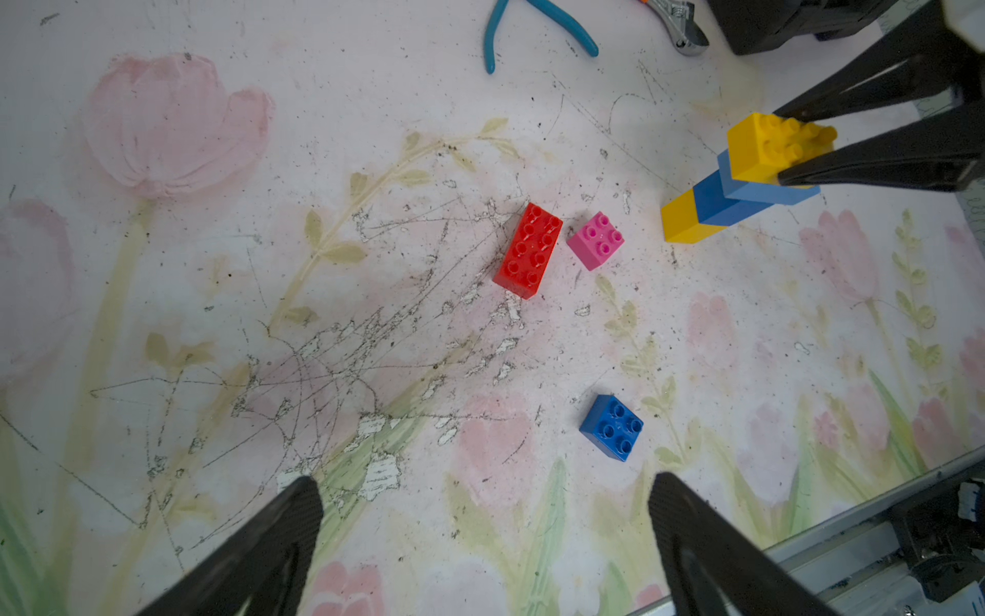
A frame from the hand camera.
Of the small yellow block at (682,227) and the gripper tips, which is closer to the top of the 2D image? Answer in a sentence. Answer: The small yellow block at (682,227) is closer to the top edge than the gripper tips.
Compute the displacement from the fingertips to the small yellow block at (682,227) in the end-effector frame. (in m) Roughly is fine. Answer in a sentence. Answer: Seen from the gripper's frame, the fingertips reach the small yellow block at (682,227) by moving 0.17 m right, 0.00 m up and 0.23 m forward.
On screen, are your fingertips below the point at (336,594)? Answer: No.
